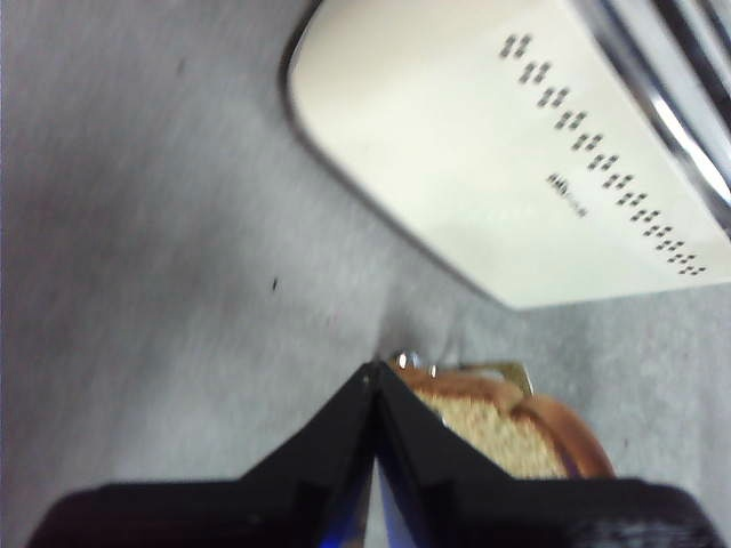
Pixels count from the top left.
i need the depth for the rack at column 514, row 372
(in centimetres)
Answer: Approx. 31 cm.
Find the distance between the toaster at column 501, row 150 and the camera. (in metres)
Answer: Approx. 0.24 m.
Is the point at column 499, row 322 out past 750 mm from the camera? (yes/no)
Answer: No.
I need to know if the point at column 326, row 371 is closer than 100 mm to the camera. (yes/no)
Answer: No.
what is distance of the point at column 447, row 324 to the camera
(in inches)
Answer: Approx. 14 in.
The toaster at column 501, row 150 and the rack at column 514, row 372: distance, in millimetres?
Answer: Approx. 137 mm.
